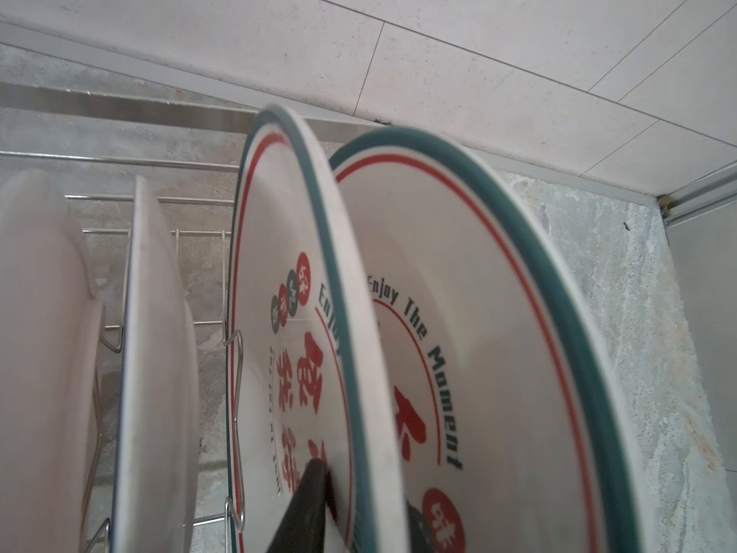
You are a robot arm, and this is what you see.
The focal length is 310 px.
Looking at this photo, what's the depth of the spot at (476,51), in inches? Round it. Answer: 12 inches.
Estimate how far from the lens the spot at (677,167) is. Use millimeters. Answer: 433 millimeters.
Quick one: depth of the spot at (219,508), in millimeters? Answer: 187 millimeters.
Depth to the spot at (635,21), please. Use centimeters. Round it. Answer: 28 centimeters.
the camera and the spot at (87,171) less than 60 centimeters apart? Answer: Yes.
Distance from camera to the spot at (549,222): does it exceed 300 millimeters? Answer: Yes.
